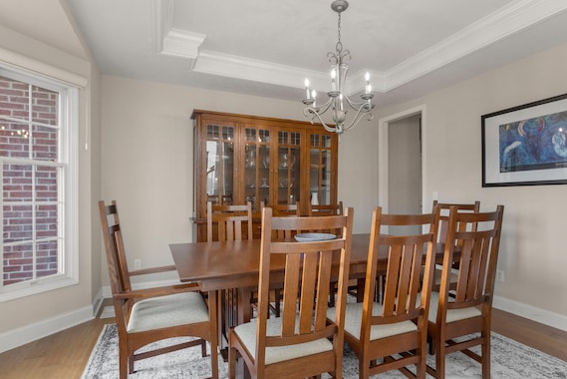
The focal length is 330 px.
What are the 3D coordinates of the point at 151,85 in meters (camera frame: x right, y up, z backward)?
(-1.51, 1.19, -3.84)

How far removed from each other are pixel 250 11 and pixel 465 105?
253 centimetres

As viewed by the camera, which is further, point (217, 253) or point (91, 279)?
point (91, 279)

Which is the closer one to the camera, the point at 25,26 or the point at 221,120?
the point at 25,26

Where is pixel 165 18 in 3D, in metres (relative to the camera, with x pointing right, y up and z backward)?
(-0.91, 1.33, -2.60)

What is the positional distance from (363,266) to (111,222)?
8.56 feet

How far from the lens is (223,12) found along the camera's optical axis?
8.84 ft

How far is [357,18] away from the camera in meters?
2.73

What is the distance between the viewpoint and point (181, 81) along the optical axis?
3805 mm

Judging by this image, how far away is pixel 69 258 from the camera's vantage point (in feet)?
9.58

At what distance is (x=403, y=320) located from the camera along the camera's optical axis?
60.4 inches

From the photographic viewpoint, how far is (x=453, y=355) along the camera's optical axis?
222 cm

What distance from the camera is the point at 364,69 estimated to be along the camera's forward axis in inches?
150

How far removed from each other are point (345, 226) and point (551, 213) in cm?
255

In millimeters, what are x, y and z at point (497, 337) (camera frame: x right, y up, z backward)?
(1703, -1175, -2496)

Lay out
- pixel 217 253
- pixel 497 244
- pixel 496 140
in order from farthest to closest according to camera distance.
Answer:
pixel 496 140 > pixel 217 253 > pixel 497 244

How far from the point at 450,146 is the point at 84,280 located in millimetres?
4077

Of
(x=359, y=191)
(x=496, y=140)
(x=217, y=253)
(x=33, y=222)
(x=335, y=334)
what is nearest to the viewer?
(x=335, y=334)

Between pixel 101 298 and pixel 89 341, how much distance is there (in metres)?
1.03

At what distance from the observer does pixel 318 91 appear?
4.01m

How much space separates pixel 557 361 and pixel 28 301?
3.85 meters

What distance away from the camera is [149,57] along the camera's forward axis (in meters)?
3.17
